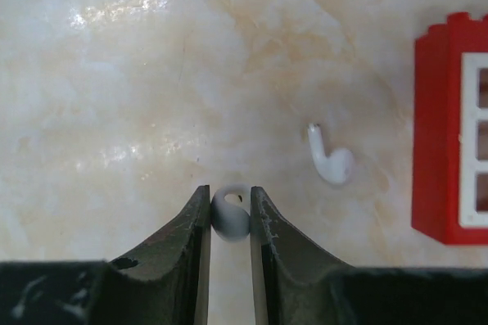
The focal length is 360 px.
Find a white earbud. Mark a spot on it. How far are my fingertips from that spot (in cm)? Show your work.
Where the fingertips would meet: pixel (233, 194), depth ≈ 14.9 cm
White earbud: pixel (335, 167), depth ≈ 16.9 cm
Ahead = object depth - fingertip depth = 16.9 - 14.9 = 2.0 cm
Right of the fingertips ≈ 4.8 cm
Down from the fingertips ≈ -1.0 cm
Distance = √(ahead² + right² + down²) = √(2.0² + 4.8² + (-1.0)²) = 5.3 cm
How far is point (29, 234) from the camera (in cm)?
17.9
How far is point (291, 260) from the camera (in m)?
0.076
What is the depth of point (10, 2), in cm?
17.6
